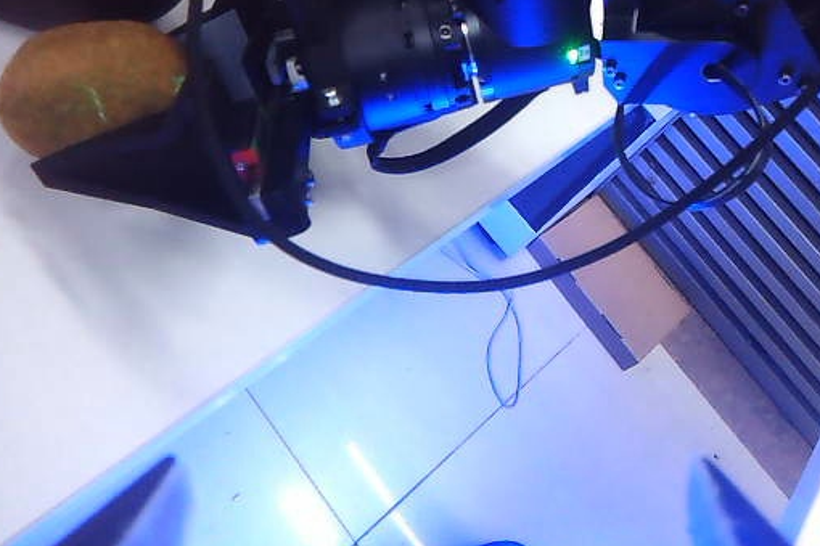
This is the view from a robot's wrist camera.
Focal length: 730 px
What's the left-right separation from the fingertips to the kiwi?
Answer:
It's 135 millimeters left.
Project the fingertip-to-kiwi vector onto the approach axis: how long is it?
Answer:
Estimated 170 millimeters.
